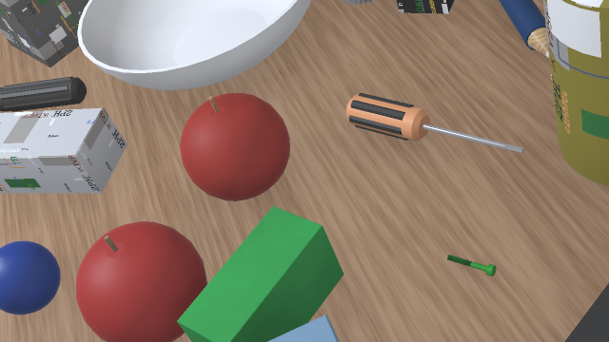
Operator: Say the depth of the point at (64,4). Tell me briefly.
Robot: It's about 648 mm away.
Operator: Estimate the camera's range to the point at (237,146). Tell me briefly.
Robot: It's 445 mm away.
Operator: What distance separates the point at (589,318) from the camera? Tell me briefly.
Robot: 345 mm.
